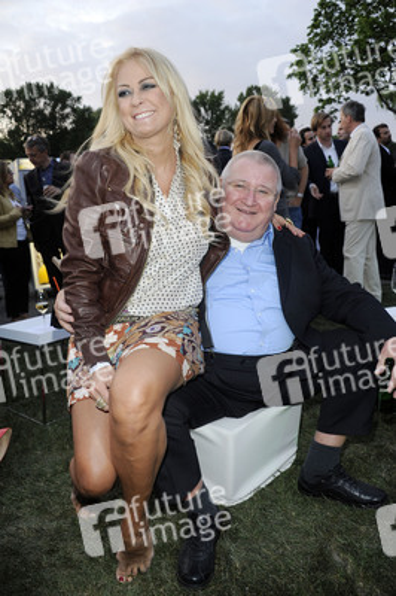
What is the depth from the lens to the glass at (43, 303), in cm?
240.0
